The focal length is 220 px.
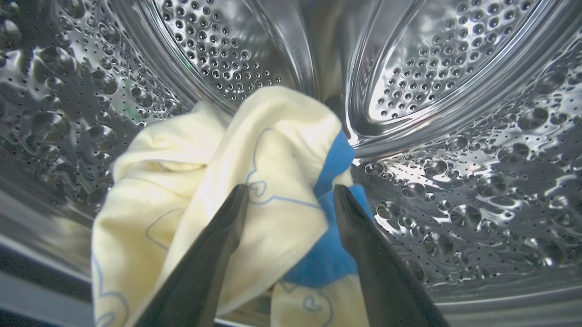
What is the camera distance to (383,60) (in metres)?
0.262

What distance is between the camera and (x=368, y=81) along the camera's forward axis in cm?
27.8

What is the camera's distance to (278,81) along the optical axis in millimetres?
287

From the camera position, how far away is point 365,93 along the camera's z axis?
286mm

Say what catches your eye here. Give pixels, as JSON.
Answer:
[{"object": "clothes", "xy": [273, 172]}]

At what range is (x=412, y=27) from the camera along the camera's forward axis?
9.40 inches
